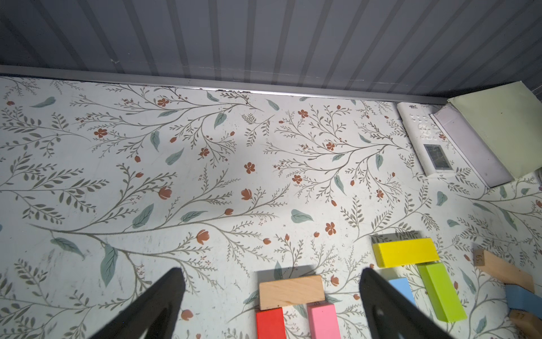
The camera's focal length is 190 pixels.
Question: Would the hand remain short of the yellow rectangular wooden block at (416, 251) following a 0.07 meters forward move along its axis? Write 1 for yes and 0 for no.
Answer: 1

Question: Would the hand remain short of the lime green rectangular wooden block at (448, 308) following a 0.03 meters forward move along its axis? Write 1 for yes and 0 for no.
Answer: 1

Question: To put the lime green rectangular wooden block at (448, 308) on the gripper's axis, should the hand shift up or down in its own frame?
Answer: down

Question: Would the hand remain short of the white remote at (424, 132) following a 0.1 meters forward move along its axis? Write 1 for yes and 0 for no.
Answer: 1

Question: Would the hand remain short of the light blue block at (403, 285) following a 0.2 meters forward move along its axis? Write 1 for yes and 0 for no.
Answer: 0

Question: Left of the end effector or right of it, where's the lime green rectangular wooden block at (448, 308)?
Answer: right

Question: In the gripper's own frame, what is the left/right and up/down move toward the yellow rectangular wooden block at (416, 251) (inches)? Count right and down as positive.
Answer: [8.0, 5.0]

